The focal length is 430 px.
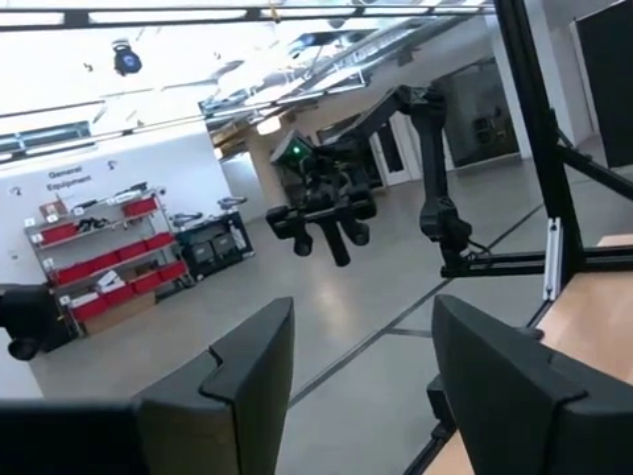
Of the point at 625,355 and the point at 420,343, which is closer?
the point at 625,355

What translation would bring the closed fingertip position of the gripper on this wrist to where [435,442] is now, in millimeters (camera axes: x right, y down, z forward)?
(124, 215, 372)

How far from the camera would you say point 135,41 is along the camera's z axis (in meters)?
4.377

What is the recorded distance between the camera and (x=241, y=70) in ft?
18.051

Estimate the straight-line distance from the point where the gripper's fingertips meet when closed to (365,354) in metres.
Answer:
2.548

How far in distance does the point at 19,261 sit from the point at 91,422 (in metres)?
5.422

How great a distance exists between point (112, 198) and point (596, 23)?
17.460 feet

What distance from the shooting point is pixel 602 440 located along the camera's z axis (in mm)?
49

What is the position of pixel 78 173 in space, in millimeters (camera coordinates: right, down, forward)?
(-2653, -713, 4762)

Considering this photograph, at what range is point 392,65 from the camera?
5.764m

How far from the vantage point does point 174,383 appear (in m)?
0.063

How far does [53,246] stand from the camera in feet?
15.261

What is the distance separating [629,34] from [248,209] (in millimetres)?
4399

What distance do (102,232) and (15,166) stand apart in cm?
107.4

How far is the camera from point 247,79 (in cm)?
553.8

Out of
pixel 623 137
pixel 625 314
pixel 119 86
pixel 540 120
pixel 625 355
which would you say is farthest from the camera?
pixel 119 86

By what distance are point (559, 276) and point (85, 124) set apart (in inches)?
206.13

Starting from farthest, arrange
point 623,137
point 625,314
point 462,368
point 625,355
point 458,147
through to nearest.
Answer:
1. point 458,147
2. point 623,137
3. point 625,314
4. point 625,355
5. point 462,368

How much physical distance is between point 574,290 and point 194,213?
5020 millimetres

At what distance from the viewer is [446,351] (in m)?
0.095

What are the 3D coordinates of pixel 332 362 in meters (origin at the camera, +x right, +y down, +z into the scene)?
(0.099, 0.743, 2.533)

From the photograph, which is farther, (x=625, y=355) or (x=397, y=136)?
(x=397, y=136)

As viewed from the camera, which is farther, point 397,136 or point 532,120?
point 397,136

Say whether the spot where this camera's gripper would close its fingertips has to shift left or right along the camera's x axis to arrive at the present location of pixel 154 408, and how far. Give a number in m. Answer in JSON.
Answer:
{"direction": "left", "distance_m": 0.026}

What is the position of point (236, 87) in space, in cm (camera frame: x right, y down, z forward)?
(-102.6, -192.7, 550.6)

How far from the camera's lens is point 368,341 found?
2.665m

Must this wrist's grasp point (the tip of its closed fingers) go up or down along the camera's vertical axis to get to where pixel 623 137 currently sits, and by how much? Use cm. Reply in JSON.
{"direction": "up", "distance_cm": 98.5}
